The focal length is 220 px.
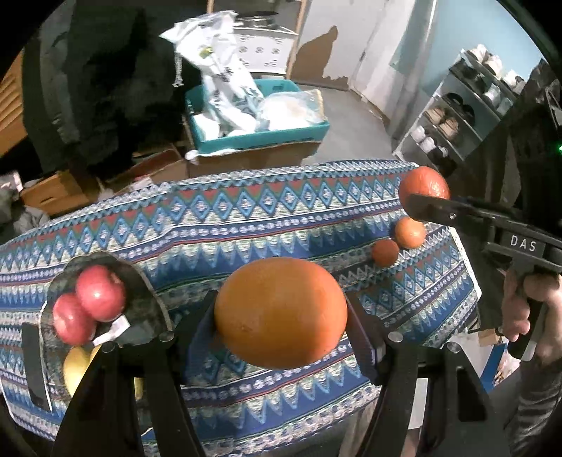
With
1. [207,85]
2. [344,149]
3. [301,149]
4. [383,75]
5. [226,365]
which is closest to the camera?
[226,365]

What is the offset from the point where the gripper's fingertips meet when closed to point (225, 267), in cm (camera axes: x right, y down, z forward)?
(-7.0, 0.5, 14.2)

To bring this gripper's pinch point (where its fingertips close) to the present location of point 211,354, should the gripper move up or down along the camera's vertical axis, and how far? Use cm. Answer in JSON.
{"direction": "down", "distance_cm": 9.8}

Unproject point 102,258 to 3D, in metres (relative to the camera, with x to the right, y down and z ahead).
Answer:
(-0.225, 0.027, 0.205)

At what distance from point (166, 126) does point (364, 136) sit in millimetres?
1146

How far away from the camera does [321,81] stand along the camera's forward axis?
1.417 metres

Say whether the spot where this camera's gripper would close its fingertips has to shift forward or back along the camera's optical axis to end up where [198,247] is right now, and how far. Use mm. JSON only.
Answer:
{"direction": "forward", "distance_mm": 138}

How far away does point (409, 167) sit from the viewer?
45.9 cm

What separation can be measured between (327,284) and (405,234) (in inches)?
13.02

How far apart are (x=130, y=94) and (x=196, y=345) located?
59.7cm

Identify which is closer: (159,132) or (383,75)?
(159,132)

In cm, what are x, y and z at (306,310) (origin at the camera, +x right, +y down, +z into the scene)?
(1.1, 2.9, 8.1)

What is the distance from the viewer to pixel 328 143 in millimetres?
1067

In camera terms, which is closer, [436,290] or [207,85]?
[436,290]

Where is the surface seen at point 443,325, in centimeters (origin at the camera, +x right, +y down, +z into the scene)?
(30.3, 16.4, 28.8)

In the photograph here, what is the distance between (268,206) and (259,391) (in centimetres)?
26.4

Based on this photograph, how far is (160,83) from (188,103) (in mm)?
97

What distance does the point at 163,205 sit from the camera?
0.291 metres

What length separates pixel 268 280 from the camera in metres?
0.085

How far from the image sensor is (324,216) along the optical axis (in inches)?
14.32

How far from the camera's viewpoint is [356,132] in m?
1.205

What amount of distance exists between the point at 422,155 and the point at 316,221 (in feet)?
3.658

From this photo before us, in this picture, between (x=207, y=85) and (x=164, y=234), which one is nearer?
(x=164, y=234)

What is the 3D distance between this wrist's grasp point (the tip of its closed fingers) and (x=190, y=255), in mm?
171

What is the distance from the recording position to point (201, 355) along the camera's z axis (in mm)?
75

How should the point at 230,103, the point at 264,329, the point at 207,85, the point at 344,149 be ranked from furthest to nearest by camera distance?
the point at 344,149 → the point at 230,103 → the point at 207,85 → the point at 264,329

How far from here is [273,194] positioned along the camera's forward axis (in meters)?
0.344
